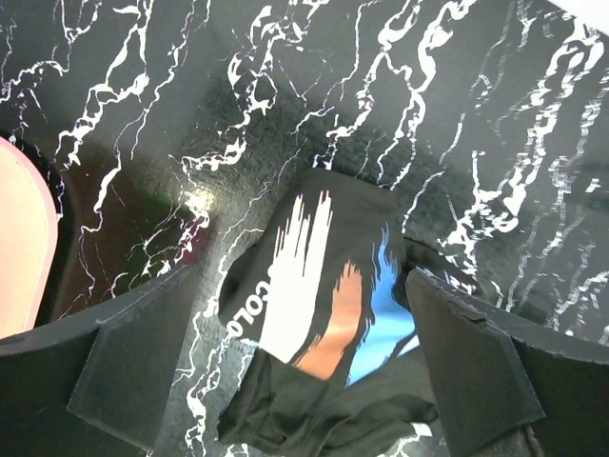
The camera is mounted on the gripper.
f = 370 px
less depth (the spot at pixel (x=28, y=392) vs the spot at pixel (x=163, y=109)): The spot at pixel (x=28, y=392)
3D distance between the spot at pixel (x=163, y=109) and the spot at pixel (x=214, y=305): 0.198m
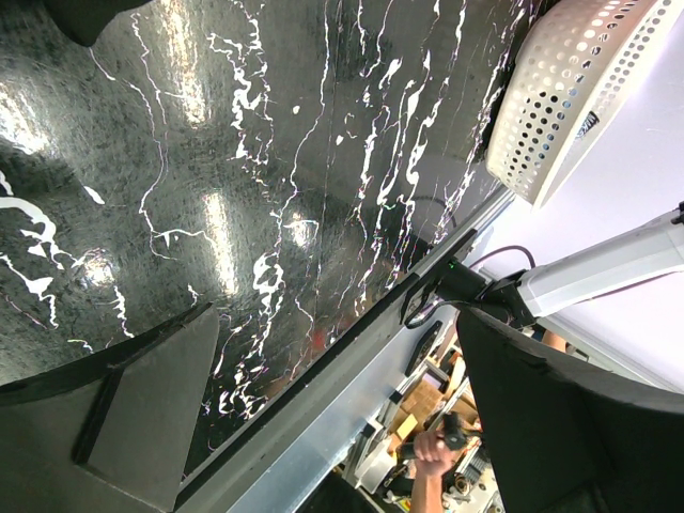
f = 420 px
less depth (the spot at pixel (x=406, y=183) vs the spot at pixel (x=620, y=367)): The spot at pixel (x=406, y=183)
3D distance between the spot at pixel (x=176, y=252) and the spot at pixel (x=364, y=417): 0.761m
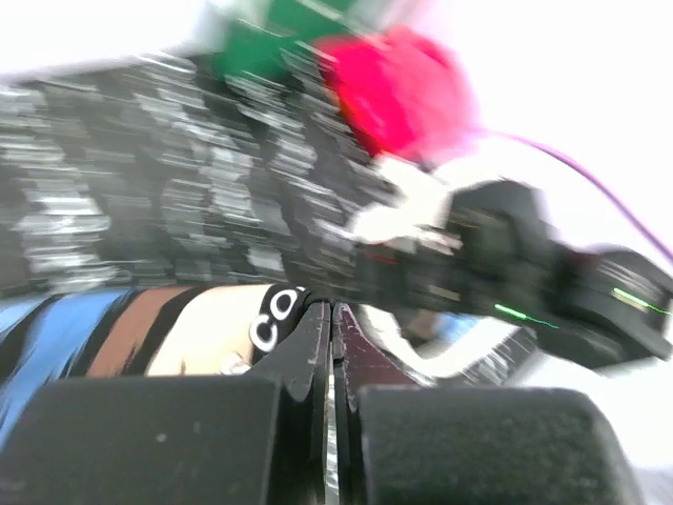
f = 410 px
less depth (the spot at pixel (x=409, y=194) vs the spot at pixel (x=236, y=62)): The spot at pixel (x=409, y=194)
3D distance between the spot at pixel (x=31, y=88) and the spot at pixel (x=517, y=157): 0.761m
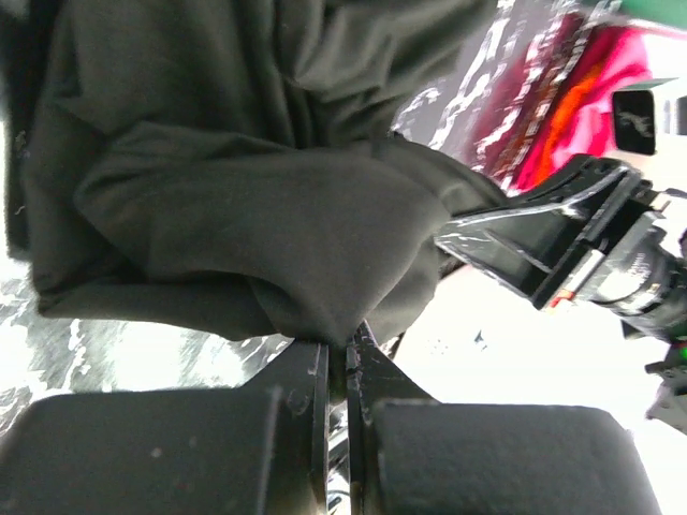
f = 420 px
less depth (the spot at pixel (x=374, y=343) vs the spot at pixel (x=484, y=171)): The spot at pixel (x=374, y=343)
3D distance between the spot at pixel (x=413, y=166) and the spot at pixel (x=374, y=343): 0.153m
